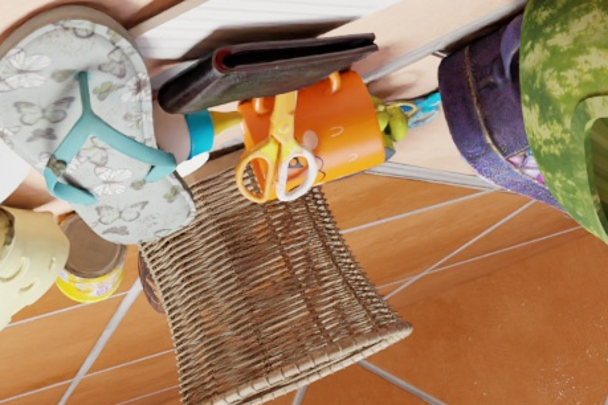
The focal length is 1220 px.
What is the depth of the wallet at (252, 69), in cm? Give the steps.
Edges: (156, 91), (377, 47)
Actual span ≈ 14.7 cm
Apparent span = √((377 - 156)² + (91 - 47)²) = 225 px
Distance = focal length · actual span / apparent span = 1220 · 14.7 / 225 = 79.7 cm
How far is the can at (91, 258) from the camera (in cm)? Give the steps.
Edges: (77, 215), (78, 303)
Actual span ≈ 8.1 cm
Apparent span = √((78 - 77)² + (303 - 215)²) = 88 px
Distance = focal length · actual span / apparent span = 1220 · 8.1 / 88 = 112.3 cm
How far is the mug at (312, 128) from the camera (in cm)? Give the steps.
Edges: (235, 168), (382, 123)
Actual span ≈ 11.9 cm
Apparent span = √((382 - 235)² + (168 - 123)²) = 154 px
Distance = focal length · actual span / apparent span = 1220 · 11.9 / 154 = 94.3 cm
